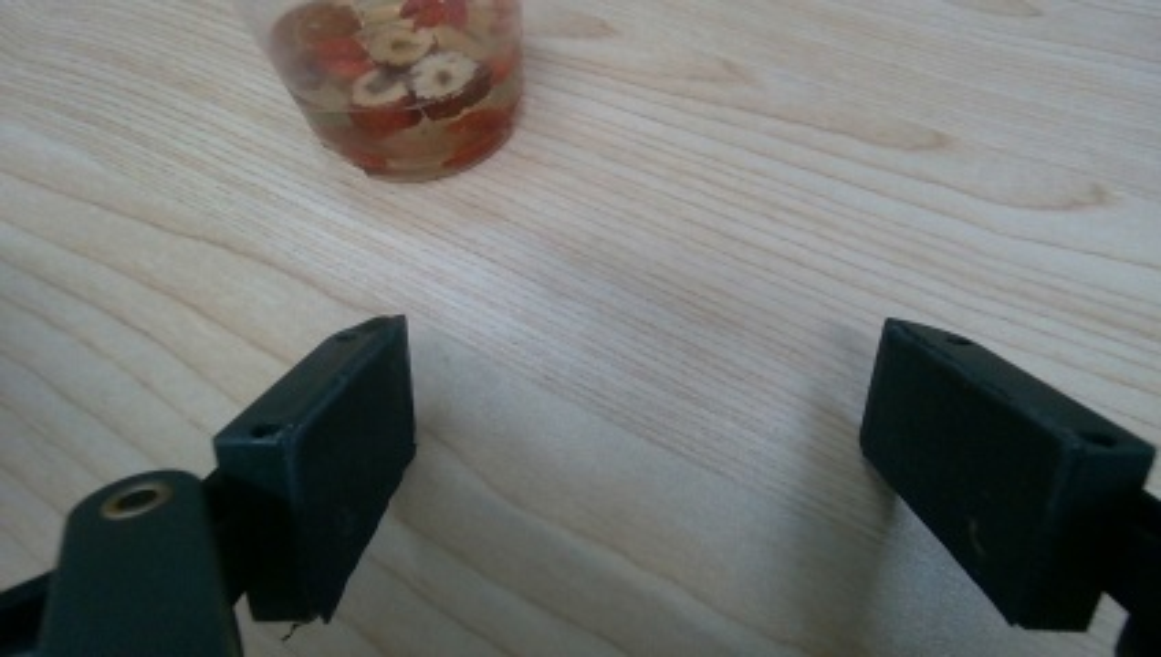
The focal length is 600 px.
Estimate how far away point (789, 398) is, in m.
0.106
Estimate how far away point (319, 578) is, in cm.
6.5
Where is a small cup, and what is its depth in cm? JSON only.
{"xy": [401, 69], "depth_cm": 10.6}
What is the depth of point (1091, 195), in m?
0.126
